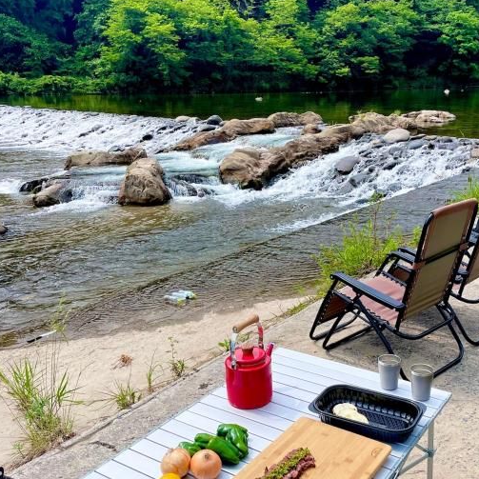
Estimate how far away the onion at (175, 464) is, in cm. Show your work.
Opposite edges: (161, 462), (190, 462)
Real size ~ 9.8 cm
Size in the image = 190 - 161 = 29 px
Focal length ~ 600 px
Distance from the camera = focal length * real size / size in the image = 600 * 9.8 / 29 = 202.8 cm
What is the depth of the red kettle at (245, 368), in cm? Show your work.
Opposite edges: (253, 315), (251, 409)
Real size ~ 38.6 cm
Size in the image = sqrt((253 - 251)**2 + (409 - 315)**2) = 94 px
Distance from the camera = focal length * real size / size in the image = 600 * 38.6 / 94 = 246.4 cm
